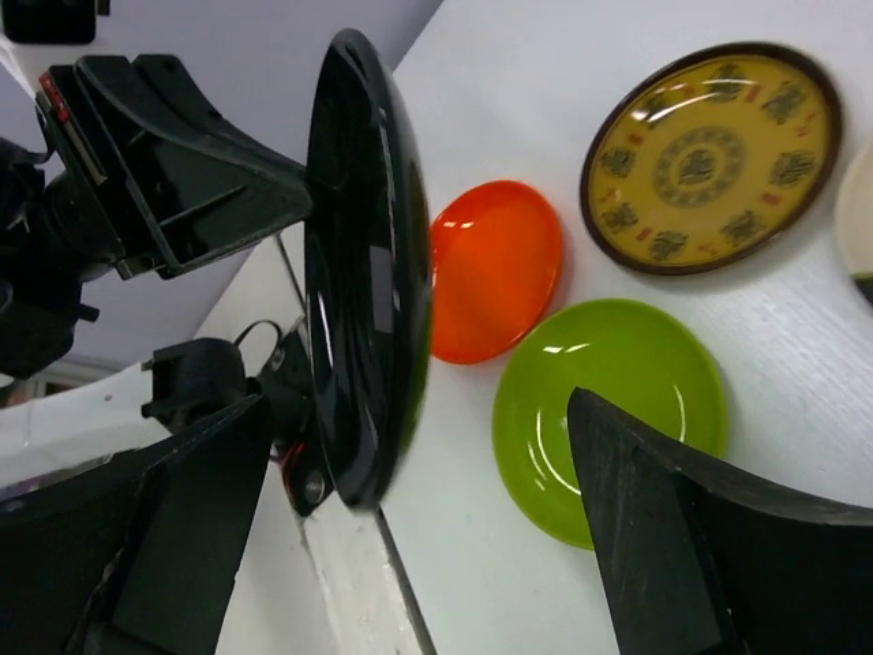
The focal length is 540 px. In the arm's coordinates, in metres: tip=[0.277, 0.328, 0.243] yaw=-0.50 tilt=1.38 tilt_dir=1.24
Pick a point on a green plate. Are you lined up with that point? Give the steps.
Green plate: pixel (619, 348)
Going straight down, the gripper lands at: (683, 490)
Offset right in the picture ≈ -0.019 m
Offset up in the picture ≈ 0.087 m
Picture right, in the arm's axes = (cos(yaw), sin(yaw)) = (cos(-0.50), sin(-0.50)) = (0.878, -0.479)
Picture up, in the arm's axes = (-sin(yaw), cos(yaw)) = (0.479, 0.878)
Move = offset right * picture right + offset up * picture up = -0.019 * (0.878, -0.479) + 0.087 * (0.479, 0.878) = (0.025, 0.085) m
Goal = tip + move = (0.277, 0.328) + (0.025, 0.085) = (0.302, 0.413) m
Length of the move = sqrt(0.025^2 + 0.085^2) = 0.089 m
Lined up (within 0.02 m)? 0.089 >= 0.02, so no
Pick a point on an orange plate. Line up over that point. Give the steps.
Orange plate: pixel (495, 239)
Going straight down, the gripper lands at: (683, 490)
Offset right in the picture ≈ -0.103 m
Offset up in the picture ≈ 0.205 m
Picture right, in the arm's axes = (cos(yaw), sin(yaw)) = (cos(-0.50), sin(-0.50)) = (0.878, -0.479)
Picture up, in the arm's axes = (-sin(yaw), cos(yaw)) = (0.479, 0.878)
Move = offset right * picture right + offset up * picture up = -0.103 * (0.878, -0.479) + 0.205 * (0.479, 0.878) = (0.008, 0.229) m
Goal = tip + move = (0.277, 0.328) + (0.008, 0.229) = (0.285, 0.557) m
Length of the move = sqrt(0.008^2 + 0.229^2) = 0.229 m
Lined up already (within 0.02 m)? 0.229 >= 0.02, so no
